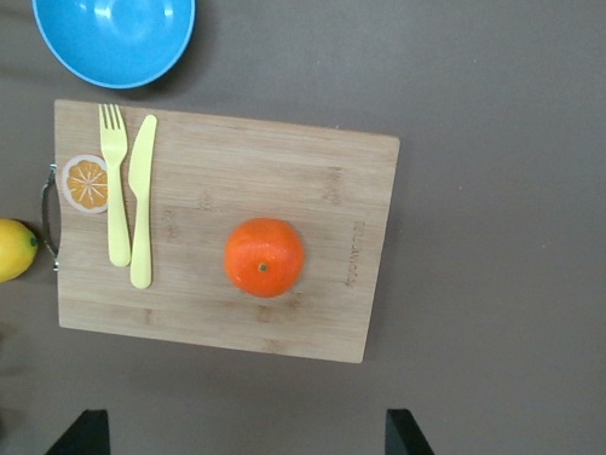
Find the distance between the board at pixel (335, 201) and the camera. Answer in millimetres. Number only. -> 457
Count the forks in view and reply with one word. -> One
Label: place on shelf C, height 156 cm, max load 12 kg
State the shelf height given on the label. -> 156 cm
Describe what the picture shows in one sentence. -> A wooden cutting board with utensils and fruit on it lies on a grey surface, with a bowl and a yellow fruit nearby and two dark gripper tips at the bottom edge.
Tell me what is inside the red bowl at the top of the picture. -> The bowl at the top is blue, not red, and no contents are visible in it.
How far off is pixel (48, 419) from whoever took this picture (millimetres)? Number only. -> 519
